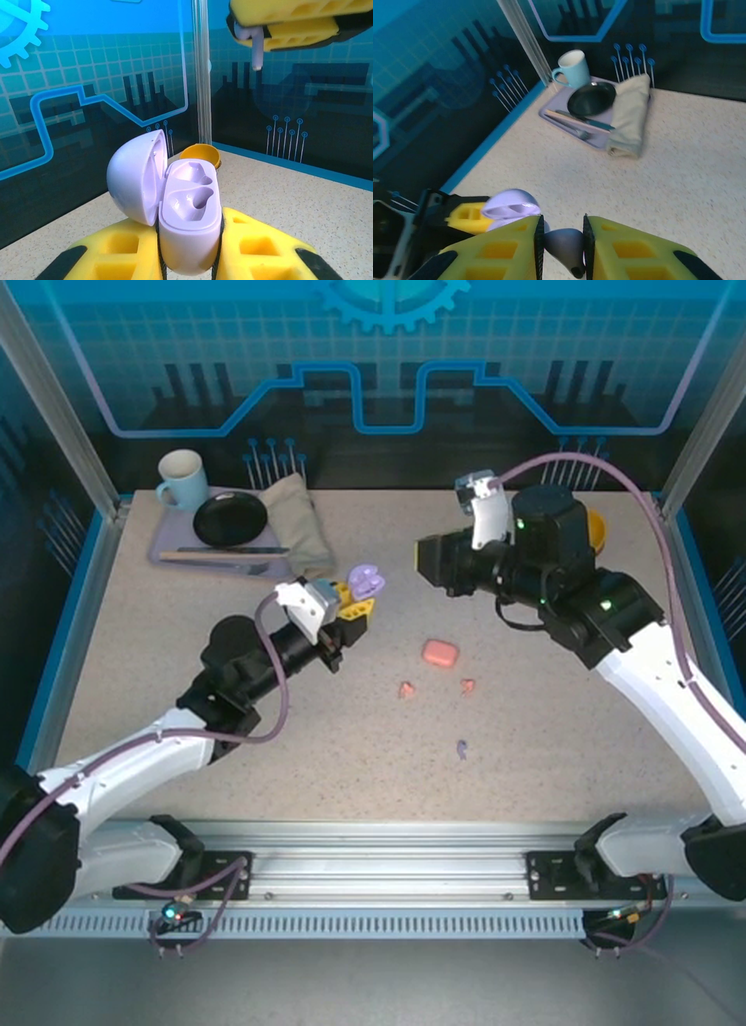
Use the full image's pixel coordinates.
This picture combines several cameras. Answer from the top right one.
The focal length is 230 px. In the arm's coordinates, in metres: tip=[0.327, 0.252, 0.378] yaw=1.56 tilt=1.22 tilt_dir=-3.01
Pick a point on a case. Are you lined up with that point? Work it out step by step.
Case: at (512, 205)
Going straight down, the gripper lands at: (563, 227)
Gap right in the picture: about -0.056 m
Gap up in the picture: about 0.040 m
Picture right, in the arm's axes = (cos(yaw), sin(yaw)) = (cos(1.56), sin(1.56)) = (0.011, 1.000)
Picture up, in the arm's axes = (-sin(yaw), cos(yaw)) = (-1.000, 0.011)
Move = gap right * picture right + gap up * picture up = -0.056 * (0.011, 1.000) + 0.040 * (-1.000, 0.011) = (-0.041, -0.056) m
Target = tip + move = (0.327, 0.252) + (-0.041, -0.056) = (0.286, 0.196) m
Distance to move = sqrt((-0.041)^2 + (-0.056)^2) = 0.069 m
Lined up (within 0.02 m)? 0.069 >= 0.02, so no
